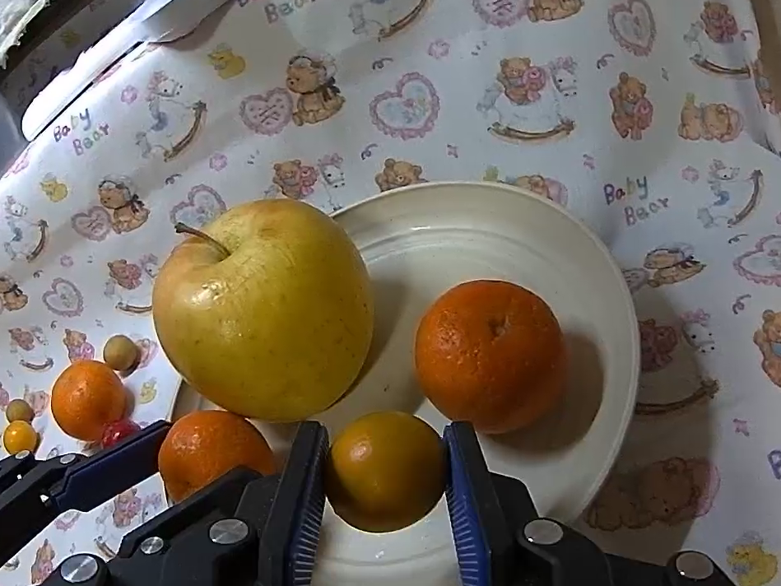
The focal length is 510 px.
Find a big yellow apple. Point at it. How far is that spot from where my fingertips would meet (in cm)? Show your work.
Where the fingertips would meet: pixel (389, 444), depth ≈ 12.9 cm
Big yellow apple: pixel (259, 301), depth ≈ 16.2 cm
Forward = object depth - fingertip depth = 16.2 - 12.9 = 3.3 cm
Right of the fingertips ≈ -4.2 cm
Down from the fingertips ≈ -3.8 cm
Distance = √(forward² + right² + down²) = √(3.3² + (-4.2)² + (-3.8)²) = 6.6 cm
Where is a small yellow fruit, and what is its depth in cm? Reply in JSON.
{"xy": [21, 439], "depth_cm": 28.7}
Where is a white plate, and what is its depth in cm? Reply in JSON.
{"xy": [424, 238], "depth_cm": 23.1}
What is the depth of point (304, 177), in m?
0.266
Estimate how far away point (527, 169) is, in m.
0.236
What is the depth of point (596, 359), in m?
0.159
